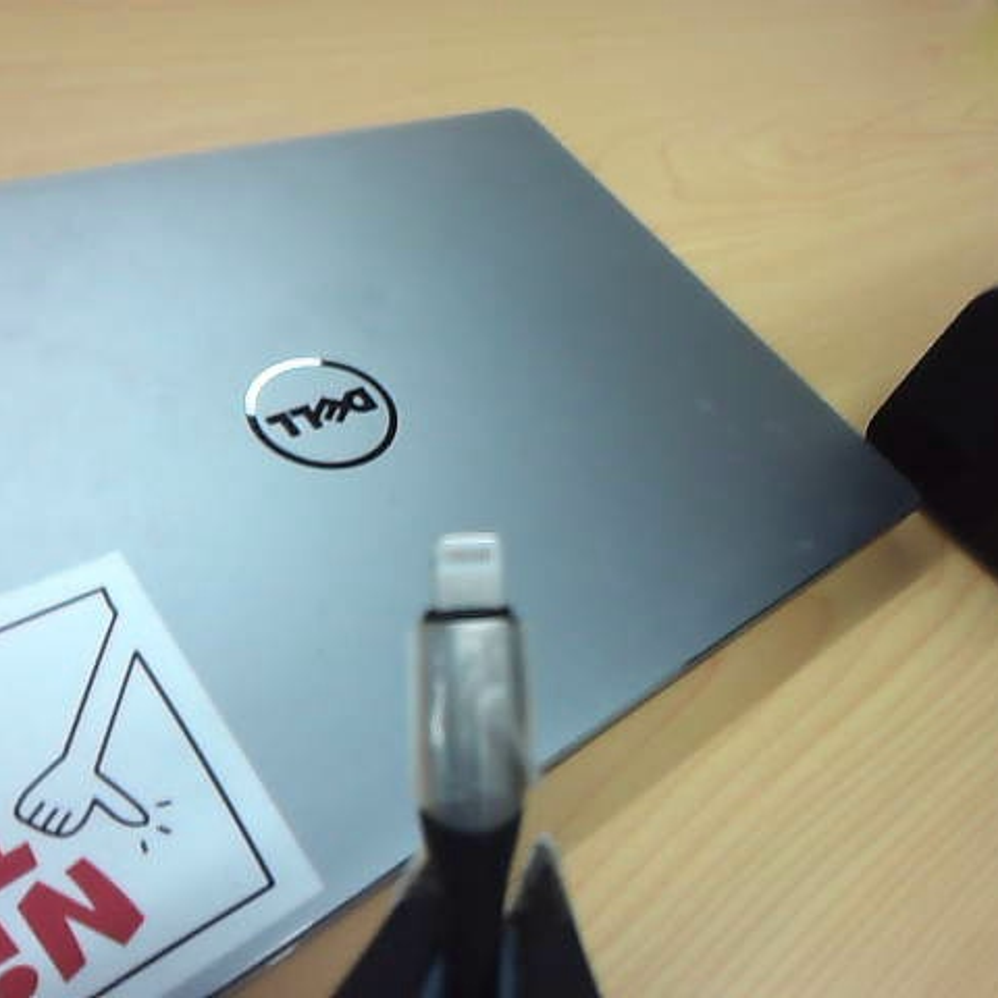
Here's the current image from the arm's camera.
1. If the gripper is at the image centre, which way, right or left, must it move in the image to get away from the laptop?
Right
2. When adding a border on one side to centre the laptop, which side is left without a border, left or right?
Right
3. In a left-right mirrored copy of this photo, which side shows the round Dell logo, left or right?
Right
